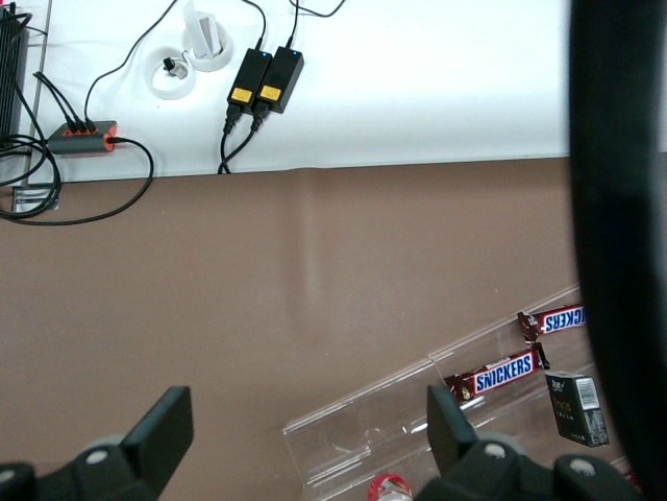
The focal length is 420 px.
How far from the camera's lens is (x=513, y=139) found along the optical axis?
2.214 ft

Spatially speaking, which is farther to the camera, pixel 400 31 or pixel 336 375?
pixel 400 31

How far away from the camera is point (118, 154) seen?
2.150ft

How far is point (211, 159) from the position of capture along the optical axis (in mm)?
661

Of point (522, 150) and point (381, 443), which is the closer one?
point (381, 443)

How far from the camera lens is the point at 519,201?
64.5 cm

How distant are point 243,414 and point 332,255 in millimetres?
252

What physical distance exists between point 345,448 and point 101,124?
60.0 cm

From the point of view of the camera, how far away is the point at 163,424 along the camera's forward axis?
0.117 metres

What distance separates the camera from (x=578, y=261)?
59.4 cm

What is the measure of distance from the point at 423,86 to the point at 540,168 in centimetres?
23.1

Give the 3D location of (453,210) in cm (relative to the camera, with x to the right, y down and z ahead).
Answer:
(17.7, -5.8, 64.3)

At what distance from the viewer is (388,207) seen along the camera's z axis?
644mm

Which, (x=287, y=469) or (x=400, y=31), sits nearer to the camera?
(x=287, y=469)

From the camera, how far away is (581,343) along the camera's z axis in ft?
1.831

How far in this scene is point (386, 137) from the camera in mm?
672

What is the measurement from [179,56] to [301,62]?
20.1cm

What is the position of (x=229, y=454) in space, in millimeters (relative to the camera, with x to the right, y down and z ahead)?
(-146, 274, 550)

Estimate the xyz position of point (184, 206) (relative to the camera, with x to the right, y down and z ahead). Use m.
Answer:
(-0.240, -0.064, 0.640)

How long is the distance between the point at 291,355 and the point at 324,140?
0.339 m

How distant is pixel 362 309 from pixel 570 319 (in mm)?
278
